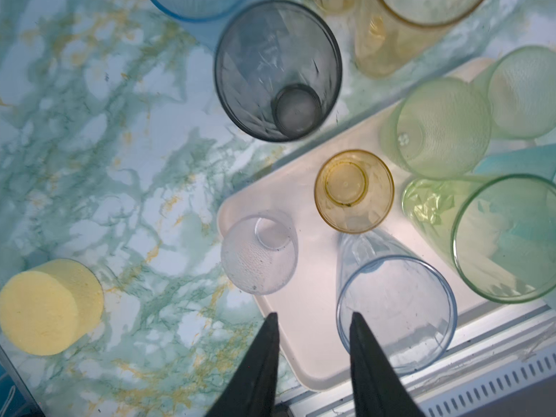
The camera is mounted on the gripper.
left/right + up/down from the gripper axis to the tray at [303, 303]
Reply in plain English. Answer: To center the tray at [303, 303] on the tool axis, the gripper moves 0.9 cm to the left and 18.0 cm down.
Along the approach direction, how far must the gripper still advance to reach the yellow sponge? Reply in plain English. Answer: The axial distance from the jaws to the yellow sponge is 14.5 cm.
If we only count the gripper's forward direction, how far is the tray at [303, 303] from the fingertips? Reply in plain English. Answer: In the pointing direction, the distance still to close between the jaws and the tray is 15.7 cm.
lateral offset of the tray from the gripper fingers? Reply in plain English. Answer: Seen from the wrist camera, the tray is offset from the fingertips by 0.9 cm to the left.
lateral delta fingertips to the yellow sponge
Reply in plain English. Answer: With respect to the gripper tips, the lateral displacement of the yellow sponge is 31.1 cm to the left.
